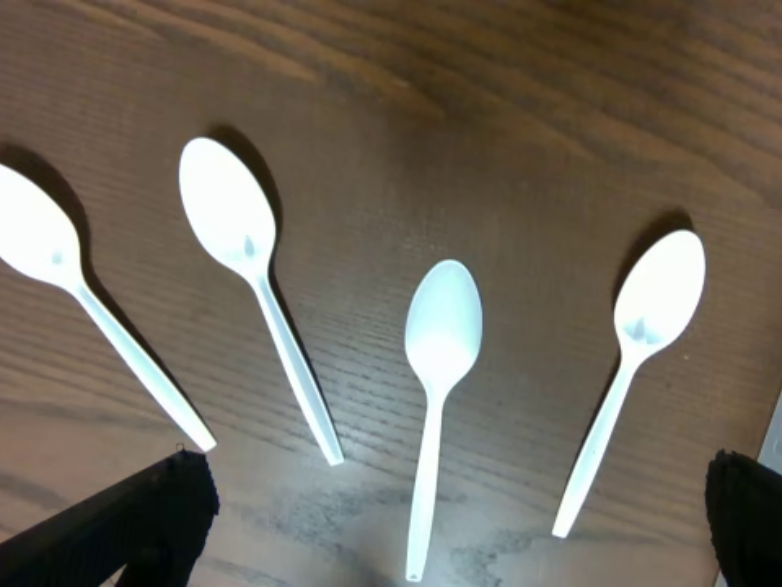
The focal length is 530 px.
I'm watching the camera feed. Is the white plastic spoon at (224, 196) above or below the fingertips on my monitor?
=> above
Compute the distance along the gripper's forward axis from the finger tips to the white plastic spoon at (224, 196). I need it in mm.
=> roughly 165 millimeters
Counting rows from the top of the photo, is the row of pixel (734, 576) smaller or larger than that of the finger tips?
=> larger
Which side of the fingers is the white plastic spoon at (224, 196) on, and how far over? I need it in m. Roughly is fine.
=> left: 0.10 meters
